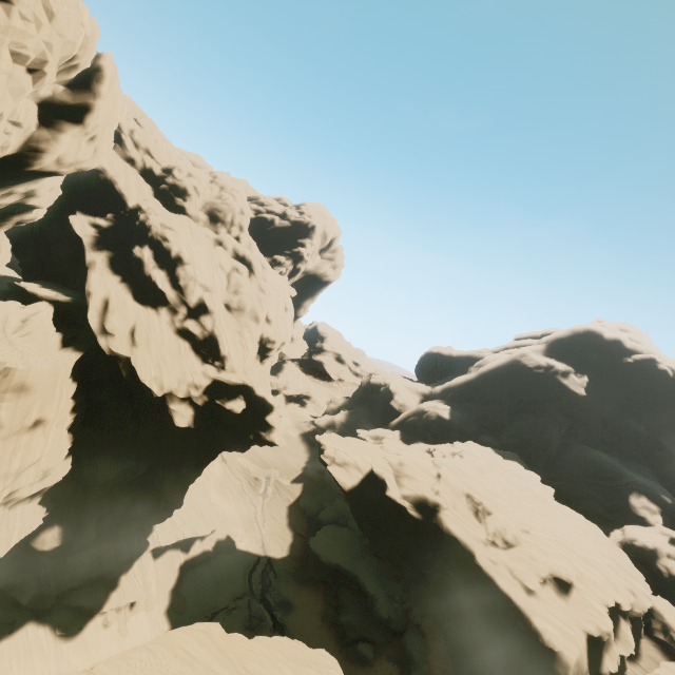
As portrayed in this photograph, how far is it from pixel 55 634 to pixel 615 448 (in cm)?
7766

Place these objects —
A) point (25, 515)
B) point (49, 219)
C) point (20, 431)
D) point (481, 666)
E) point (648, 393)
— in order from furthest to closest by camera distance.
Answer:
point (648, 393), point (49, 219), point (481, 666), point (25, 515), point (20, 431)

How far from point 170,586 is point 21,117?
4141 centimetres

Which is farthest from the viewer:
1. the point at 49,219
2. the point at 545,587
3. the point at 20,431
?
the point at 49,219

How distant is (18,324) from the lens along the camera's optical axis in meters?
25.7

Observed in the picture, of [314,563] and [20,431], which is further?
[314,563]

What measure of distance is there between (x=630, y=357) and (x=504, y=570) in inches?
2295

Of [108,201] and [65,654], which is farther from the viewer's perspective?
[108,201]

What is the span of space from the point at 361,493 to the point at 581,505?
3584 cm

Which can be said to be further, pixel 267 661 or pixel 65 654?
pixel 65 654

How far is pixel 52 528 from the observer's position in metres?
25.6

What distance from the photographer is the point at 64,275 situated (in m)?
35.0

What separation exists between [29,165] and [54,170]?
172 centimetres

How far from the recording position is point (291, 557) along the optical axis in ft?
153

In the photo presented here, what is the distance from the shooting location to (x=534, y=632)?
27203 mm

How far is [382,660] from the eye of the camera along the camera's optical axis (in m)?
32.8

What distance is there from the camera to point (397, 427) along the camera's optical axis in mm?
68438

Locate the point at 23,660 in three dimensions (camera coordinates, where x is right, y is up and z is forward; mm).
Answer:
(-21441, -22090, 23062)

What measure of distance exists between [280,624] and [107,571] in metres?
19.0

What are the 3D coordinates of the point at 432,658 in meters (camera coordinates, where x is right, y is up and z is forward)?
(9.01, -30.30, 31.84)

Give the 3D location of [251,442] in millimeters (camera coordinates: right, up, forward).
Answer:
(-9296, -11349, 36500)

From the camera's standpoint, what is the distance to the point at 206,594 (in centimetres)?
3659

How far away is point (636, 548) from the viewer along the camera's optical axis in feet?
133
